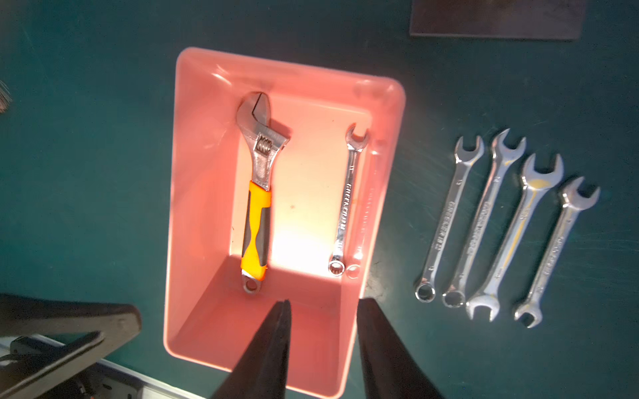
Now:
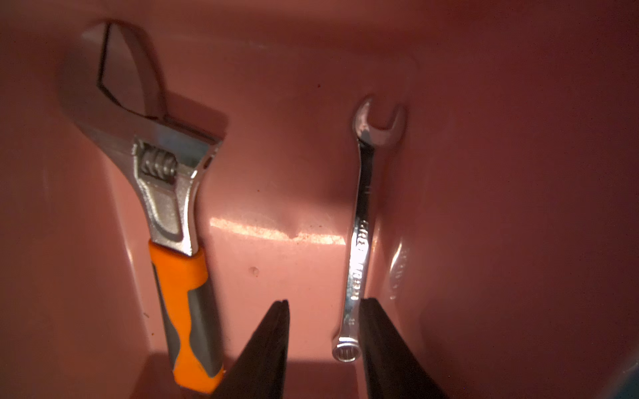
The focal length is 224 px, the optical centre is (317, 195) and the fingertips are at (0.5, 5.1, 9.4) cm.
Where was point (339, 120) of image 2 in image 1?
[340, 136]
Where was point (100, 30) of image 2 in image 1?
[258, 95]
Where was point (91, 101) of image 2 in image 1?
[247, 120]
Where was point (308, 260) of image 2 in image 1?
[320, 205]
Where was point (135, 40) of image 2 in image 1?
[266, 99]
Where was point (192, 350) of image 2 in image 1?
[255, 245]
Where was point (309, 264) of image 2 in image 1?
[320, 207]
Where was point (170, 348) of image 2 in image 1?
[244, 243]
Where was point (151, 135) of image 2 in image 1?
[265, 133]
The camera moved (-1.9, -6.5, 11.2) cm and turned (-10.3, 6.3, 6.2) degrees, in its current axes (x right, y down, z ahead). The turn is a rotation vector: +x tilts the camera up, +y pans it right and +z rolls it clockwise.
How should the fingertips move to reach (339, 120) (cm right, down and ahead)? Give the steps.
Match in image 1: (340, 136)
Lens distortion: small
Corrected for the turn = (340, 136) rotated by (10.3, -6.3, -6.2) degrees = (307, 90)
Parallax in x = 307 - 339 = -32 px
Pixels from centre = 307 - 317 = -10 px
Depth = (focal length · move right - pixels from centre · move ahead) / parallax = (224 · (-1.9) - (-10) · 11.2) / (-32) = (-425.6 - (-112)) / (-32) = -313.6 / (-32) = 9.8 cm
Right of the camera ≈ 1.0 cm
Down from the camera ≈ -3.0 cm
Offset = (right, down, depth) - fingertips = (1.0, -3.0, 9.8) - (0.5, 5.1, 9.4) = (0.5, -8.1, 0.4) cm
If I closed now, would that point be between the fingertips? no
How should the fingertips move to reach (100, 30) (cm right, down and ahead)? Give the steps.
Match in image 1: (258, 95)
Lens distortion: small
Corrected for the turn = (258, 95) rotated by (10.3, -6.3, -6.2) degrees = (208, 46)
Parallax in x = 208 - 100 = 108 px
Pixels from centre = 208 - 317 = -109 px
Depth = (focal length · move right - pixels from centre · move ahead) / parallax = (224 · (-1.9) - (-109) · 11.2) / 108 = (-425.6 - (-1220.8)) / 108 = 795.2 / 108 = 7.4 cm
Right of the camera ≈ -7.1 cm
Down from the camera ≈ -5.1 cm
Offset = (right, down, depth) - fingertips = (-7.1, -5.1, 7.4) - (0.5, 5.1, 9.4) = (-7.6, -10.2, -2.0) cm
If I closed now, would that point be between the fingertips? no
